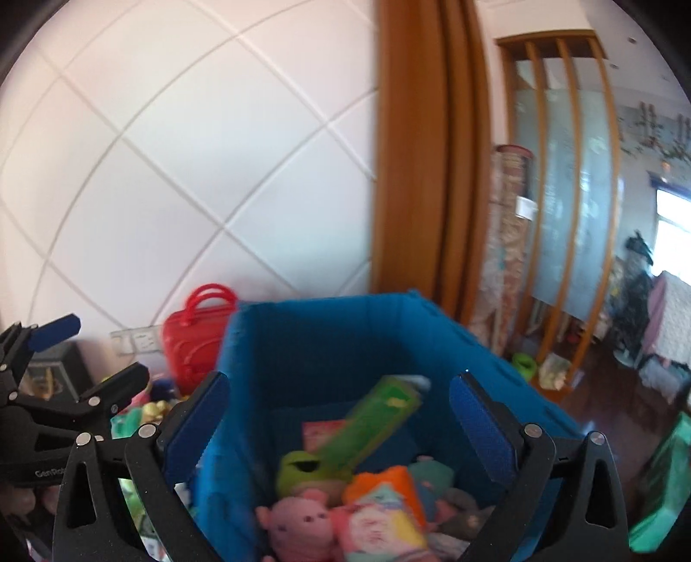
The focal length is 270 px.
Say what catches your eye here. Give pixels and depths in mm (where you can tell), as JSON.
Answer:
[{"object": "blue bin", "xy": [302, 346], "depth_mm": 595}, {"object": "green frog toy", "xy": [302, 471], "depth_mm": 325}, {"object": "green box", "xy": [376, 426], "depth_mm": 347}, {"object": "pink plush", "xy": [298, 523]}]

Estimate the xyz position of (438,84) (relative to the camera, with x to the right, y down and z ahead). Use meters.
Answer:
(0.306, -0.656, 0.597)

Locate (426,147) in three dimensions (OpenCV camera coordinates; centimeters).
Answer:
(25.5, -44.0, 67.6)

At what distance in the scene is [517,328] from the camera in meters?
1.27

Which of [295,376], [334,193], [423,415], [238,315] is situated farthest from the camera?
[334,193]

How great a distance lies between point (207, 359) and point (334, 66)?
35.89 inches

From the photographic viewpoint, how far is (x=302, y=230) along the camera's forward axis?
2.496 ft

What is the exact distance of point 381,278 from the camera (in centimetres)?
80.2

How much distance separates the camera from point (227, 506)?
157 mm

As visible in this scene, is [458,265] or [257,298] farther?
[458,265]

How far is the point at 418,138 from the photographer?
675mm

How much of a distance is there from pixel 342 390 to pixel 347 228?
1.591 ft

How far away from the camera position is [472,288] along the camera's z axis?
0.97 metres

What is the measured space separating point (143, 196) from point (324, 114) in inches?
21.89

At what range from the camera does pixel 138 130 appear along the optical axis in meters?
0.44

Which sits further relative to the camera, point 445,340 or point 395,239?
point 395,239

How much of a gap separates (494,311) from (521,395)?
3.001 ft

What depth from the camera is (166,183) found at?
0.54 metres
